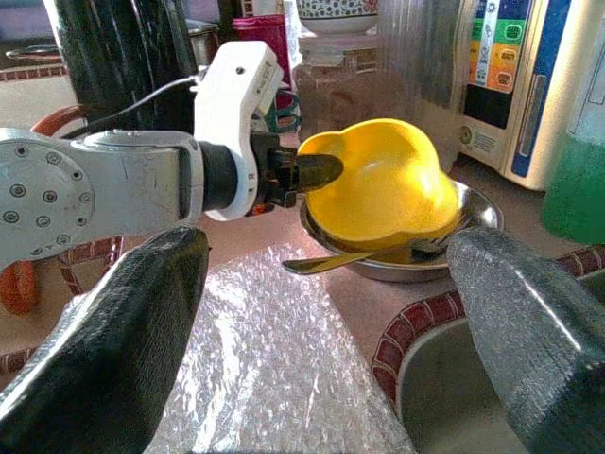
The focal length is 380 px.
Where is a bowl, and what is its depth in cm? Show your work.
Position in the image: (322, 16)
Edges: (300, 17), (377, 17)
Apparent span = 377 - 300 = 77 px
Physical span: about 8.6 cm
Depth = focal length * physical span / apparent span = 380 * 8.6 / 77 = 42.4 cm
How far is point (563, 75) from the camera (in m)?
0.291
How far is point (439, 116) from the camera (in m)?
0.402
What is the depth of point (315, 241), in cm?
31.5
